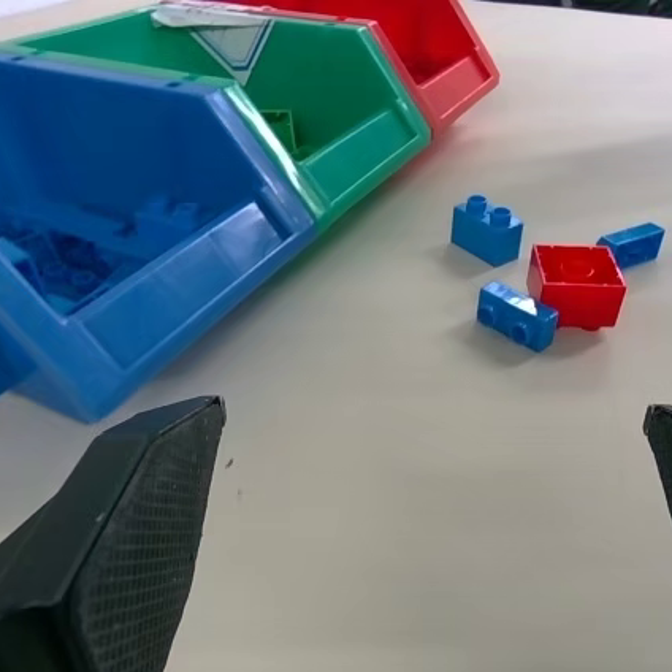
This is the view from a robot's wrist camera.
Tell me whether the blue block seen at x=633, y=246 is left or right of the small blue plastic brick seen at x=484, y=229 in the image.
=> right
The blue bin seen at x=83, y=214 is where the small blue plastic brick seen at x=484, y=229 has to end up. Which way does it move, left or right?
=> left
I'm curious, is the small blue plastic brick seen at x=484, y=229 narrower than 38 millimetres? (yes/no)
=> yes
